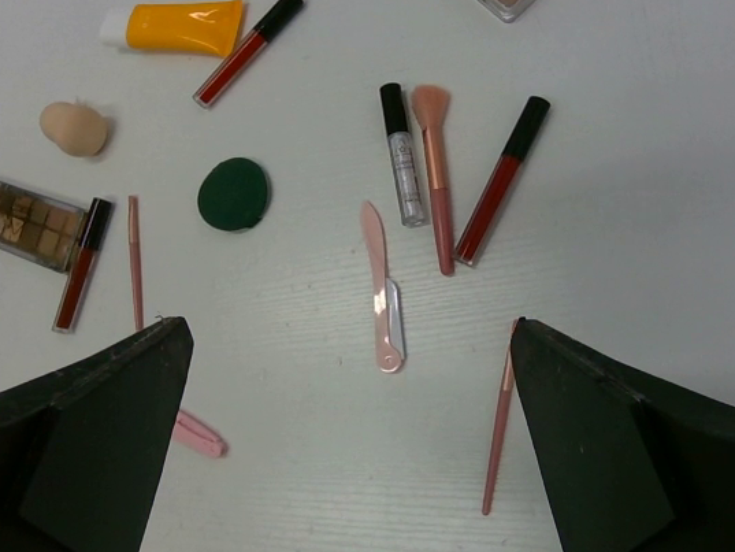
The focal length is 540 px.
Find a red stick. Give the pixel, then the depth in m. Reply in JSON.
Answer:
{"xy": [501, 182], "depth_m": 0.304}

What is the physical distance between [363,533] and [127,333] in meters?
0.210

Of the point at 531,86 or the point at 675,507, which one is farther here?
the point at 531,86

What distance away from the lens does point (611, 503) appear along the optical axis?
93mm

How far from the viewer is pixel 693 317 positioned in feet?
0.908

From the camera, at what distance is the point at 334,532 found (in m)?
0.318

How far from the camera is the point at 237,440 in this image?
344 mm

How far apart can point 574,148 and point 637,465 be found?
25.2cm

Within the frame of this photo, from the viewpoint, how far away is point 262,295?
351 mm

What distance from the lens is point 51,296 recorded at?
0.405m

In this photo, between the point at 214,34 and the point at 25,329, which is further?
the point at 25,329

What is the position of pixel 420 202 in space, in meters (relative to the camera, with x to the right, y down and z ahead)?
(0.032, -0.045, 0.326)

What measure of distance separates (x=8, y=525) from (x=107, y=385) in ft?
0.100

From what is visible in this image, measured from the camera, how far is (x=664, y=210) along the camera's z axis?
0.939 ft

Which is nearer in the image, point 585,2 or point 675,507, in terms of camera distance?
point 675,507

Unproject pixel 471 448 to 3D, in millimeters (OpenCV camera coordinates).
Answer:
(57, 94, 301)

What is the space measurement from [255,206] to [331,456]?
0.165 m

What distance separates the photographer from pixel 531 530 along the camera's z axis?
28.7cm
